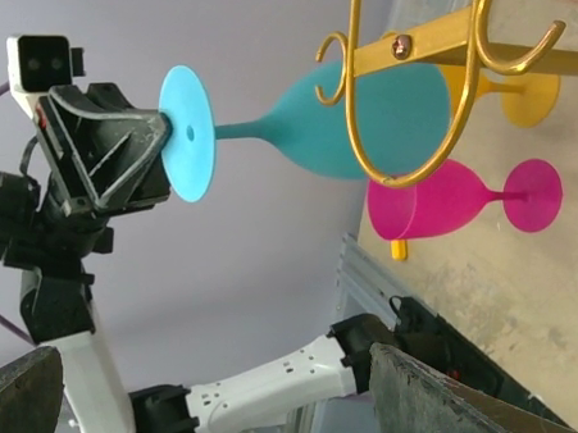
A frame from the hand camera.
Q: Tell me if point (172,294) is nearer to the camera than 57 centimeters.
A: no
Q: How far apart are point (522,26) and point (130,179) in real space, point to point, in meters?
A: 0.468 meters
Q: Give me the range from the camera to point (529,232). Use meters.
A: 0.607 meters
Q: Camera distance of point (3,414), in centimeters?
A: 9.7 centimeters
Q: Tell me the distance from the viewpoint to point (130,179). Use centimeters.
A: 35.4 centimeters
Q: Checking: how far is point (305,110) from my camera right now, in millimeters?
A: 341 millimeters
